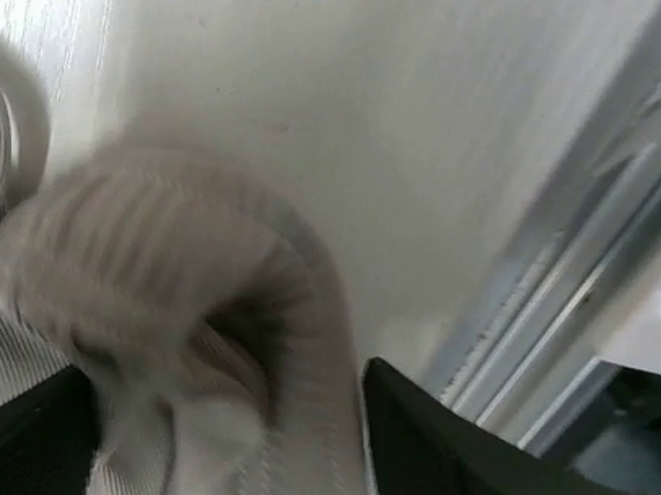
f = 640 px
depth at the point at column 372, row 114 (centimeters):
13
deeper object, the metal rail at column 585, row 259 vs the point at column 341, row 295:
metal rail at column 585, row 259
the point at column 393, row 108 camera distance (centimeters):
13
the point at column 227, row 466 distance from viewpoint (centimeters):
14
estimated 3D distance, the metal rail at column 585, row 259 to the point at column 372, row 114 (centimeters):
9
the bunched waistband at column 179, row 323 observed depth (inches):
5
